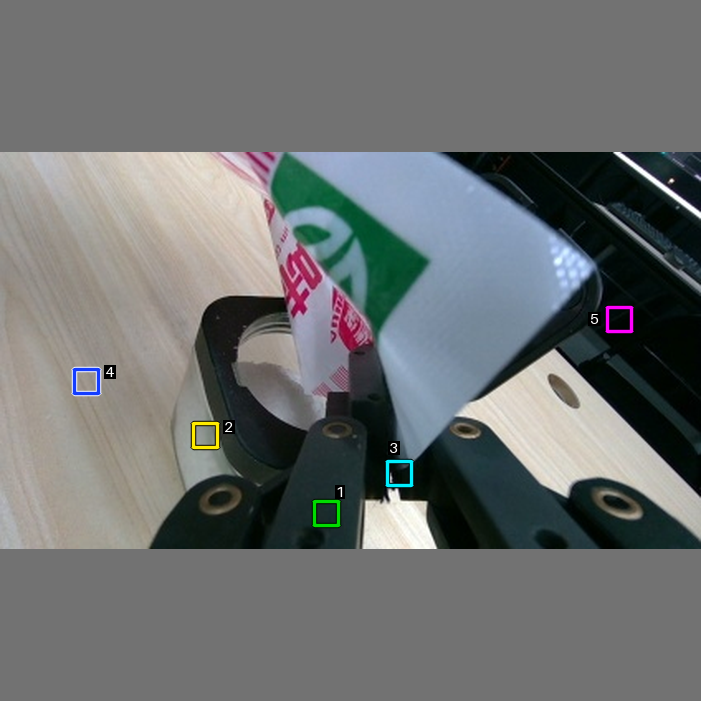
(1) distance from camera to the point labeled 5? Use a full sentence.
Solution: The point labeled 5 has a depth from the camera of 61.4 in.
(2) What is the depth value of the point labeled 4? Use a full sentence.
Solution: In this image, the depth of the point labeled 4 is roughly 6.9 in.
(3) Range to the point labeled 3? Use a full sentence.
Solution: The point labeled 3 has a depth from the camera of 3.1 in.
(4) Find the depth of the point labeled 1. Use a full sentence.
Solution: The point labeled 1 lies at roughly 2.1 in from the camera.
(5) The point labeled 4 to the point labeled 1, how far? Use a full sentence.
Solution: The direct distance between the point labeled 4 and the point labeled 1 works out to 6.9 in.
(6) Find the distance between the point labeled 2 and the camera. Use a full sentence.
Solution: The distance from the camera to the point labeled 2 is 5.2 in.
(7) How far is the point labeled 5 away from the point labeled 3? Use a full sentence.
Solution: The point labeled 5 and the point labeled 3 are 74.5 in apart.
